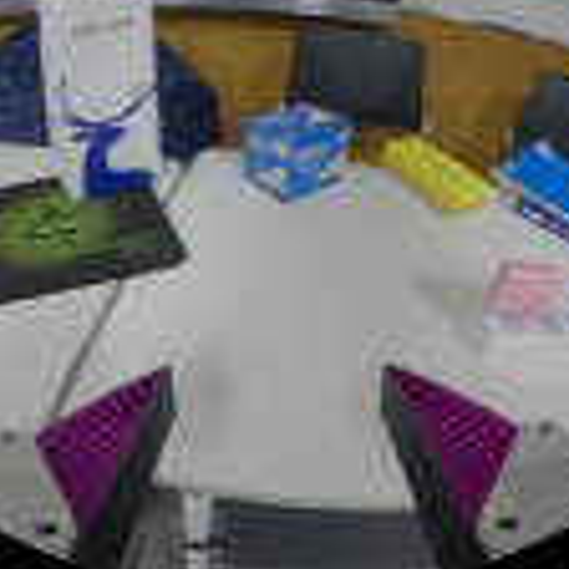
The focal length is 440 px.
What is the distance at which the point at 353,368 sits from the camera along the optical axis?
38.2cm

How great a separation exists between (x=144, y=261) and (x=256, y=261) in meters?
0.119

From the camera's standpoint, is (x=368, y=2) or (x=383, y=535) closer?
(x=383, y=535)

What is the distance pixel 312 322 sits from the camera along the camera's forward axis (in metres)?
0.420

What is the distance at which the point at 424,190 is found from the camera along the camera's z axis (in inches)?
23.67

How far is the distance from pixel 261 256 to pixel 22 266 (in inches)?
10.39

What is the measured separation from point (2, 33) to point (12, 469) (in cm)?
196.8

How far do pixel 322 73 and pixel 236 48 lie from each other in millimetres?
423

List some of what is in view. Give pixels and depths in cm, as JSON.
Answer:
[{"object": "black mat", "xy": [53, 241], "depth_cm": 45.6}, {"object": "white tabletop", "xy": [297, 276], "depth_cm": 46.6}, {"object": "white paper bag", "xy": [104, 58], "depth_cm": 43.1}, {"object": "blue box", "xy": [297, 149], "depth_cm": 52.1}]

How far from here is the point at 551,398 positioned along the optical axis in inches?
14.05

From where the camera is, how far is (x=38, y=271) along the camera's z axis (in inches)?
16.44

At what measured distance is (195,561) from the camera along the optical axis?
642mm

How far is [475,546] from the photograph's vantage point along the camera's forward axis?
72 mm

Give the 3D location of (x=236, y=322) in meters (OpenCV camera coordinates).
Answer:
(-0.044, 0.036, 0.412)

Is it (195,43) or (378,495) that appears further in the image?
(195,43)

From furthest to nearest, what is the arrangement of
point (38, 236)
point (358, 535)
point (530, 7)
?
1. point (530, 7)
2. point (358, 535)
3. point (38, 236)

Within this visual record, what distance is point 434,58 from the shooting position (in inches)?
55.74

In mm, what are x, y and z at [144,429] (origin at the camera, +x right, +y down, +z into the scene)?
(-44, 48, 133)
